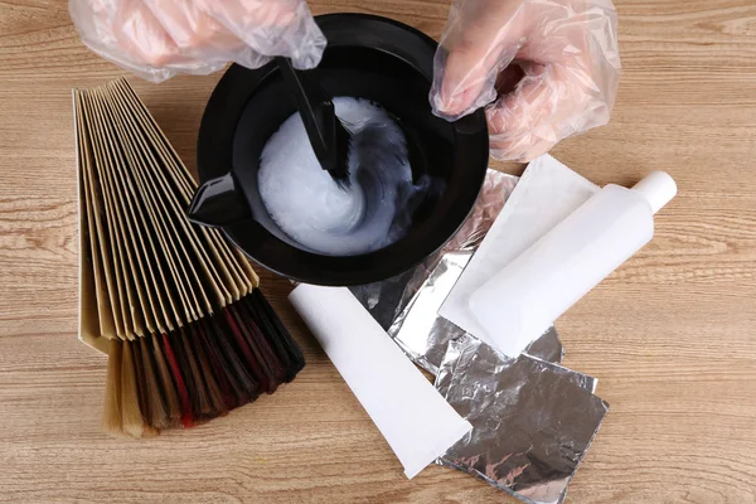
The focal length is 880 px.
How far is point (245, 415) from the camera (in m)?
0.494
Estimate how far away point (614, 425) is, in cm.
50.4
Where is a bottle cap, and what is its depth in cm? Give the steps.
Position in the image: (657, 189)
Edge pixels: (633, 187), (675, 192)
Span in pixels = √((675 − 633)² + (192 − 187)²) = 42 px
Actual span ≈ 2.4 cm
Depth = focal length × actual span ÷ span in pixels = 880 × 2.4 ÷ 42 = 50.3 cm
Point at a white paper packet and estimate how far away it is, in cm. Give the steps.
Position in the image: (517, 233)
Edge pixels: (454, 321), (565, 168)
Span in pixels = √((565 − 454)² + (321 − 168)²) = 189 px
Actual span ≈ 11.0 cm
Depth = focal length × actual span ÷ span in pixels = 880 × 11.0 ÷ 189 = 51.2 cm
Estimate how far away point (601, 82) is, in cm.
47.5
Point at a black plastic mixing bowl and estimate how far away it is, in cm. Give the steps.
Position in the image: (354, 74)
Edge pixels: (200, 188), (483, 112)
Span in pixels = √((483 − 200)² + (188 − 112)²) = 293 px
Actual span ≈ 13.7 cm
Depth = focal length × actual span ÷ span in pixels = 880 × 13.7 ÷ 293 = 41.1 cm
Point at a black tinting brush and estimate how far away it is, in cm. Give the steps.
Position in the image: (320, 122)
Edge pixels: (286, 58), (349, 185)
Span in pixels = √((349 − 286)² + (185 − 58)²) = 142 px
Actual span ≈ 6.4 cm
Depth = focal length × actual span ÷ span in pixels = 880 × 6.4 ÷ 142 = 39.7 cm
